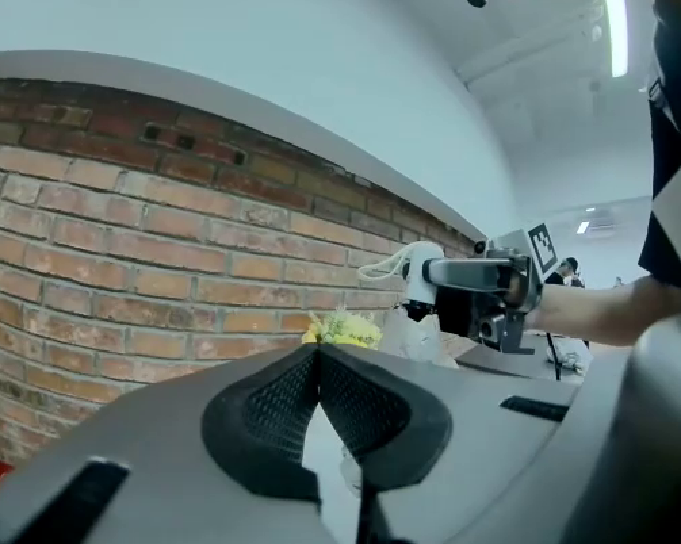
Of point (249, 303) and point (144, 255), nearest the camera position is point (144, 255).
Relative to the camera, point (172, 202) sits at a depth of 29 cm.
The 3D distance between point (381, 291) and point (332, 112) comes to 52 cm.
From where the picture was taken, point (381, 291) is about 66 cm away.
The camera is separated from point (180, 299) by 32 cm.
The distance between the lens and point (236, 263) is 38 cm.
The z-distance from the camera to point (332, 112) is 35 cm.
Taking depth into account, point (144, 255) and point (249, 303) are 23 cm apart.
